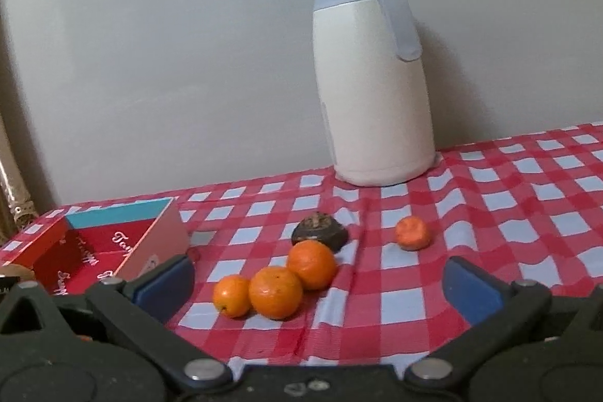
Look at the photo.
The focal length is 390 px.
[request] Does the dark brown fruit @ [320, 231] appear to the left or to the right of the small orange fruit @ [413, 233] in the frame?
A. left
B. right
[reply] A
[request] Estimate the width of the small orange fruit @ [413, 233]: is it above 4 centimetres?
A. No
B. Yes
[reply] A
